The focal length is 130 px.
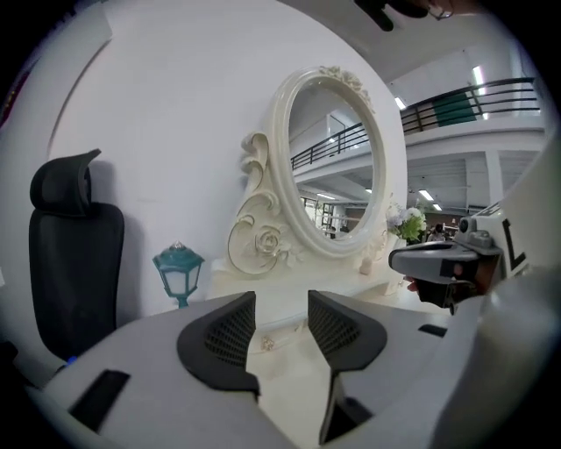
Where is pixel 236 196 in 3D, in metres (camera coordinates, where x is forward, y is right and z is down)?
(0.323, -0.111, -0.071)

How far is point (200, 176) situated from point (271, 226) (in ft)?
0.735

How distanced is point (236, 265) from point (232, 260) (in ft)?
0.042

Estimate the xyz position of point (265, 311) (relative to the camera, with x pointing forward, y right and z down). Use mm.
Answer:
(197, -25, 146)

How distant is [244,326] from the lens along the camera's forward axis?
0.088m

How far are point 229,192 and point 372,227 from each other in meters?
0.523

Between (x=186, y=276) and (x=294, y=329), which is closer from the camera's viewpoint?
(x=186, y=276)

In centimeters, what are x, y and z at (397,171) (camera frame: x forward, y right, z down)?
(54.8, 63.8, -29.0)

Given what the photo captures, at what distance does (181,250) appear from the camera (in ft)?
0.574

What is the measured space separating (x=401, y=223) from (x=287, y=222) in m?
0.564

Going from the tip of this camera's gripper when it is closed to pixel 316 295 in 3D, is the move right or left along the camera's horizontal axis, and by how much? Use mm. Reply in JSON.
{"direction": "right", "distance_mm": 21}

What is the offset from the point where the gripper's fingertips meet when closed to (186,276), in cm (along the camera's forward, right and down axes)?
(5.6, -14.8, 2.4)

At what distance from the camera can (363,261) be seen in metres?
0.394

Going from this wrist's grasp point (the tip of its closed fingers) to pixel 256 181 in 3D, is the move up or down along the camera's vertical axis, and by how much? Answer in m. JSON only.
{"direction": "up", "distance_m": 0.145}

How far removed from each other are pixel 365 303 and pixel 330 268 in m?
0.353

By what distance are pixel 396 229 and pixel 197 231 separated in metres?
0.799

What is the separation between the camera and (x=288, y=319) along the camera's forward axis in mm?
183

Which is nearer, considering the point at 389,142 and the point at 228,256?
the point at 228,256

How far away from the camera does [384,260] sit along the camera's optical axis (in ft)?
1.709

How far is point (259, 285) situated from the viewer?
291 millimetres

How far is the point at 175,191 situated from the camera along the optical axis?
0.280 metres

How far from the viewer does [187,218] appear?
298 millimetres

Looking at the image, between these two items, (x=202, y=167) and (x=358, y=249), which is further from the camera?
(x=358, y=249)

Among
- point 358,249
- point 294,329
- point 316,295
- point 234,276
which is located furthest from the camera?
point 358,249

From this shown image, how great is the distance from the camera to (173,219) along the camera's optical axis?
286mm

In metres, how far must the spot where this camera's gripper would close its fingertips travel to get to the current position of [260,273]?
0.202

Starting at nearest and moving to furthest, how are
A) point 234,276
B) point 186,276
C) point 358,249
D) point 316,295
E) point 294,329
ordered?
1. point 316,295
2. point 186,276
3. point 294,329
4. point 234,276
5. point 358,249
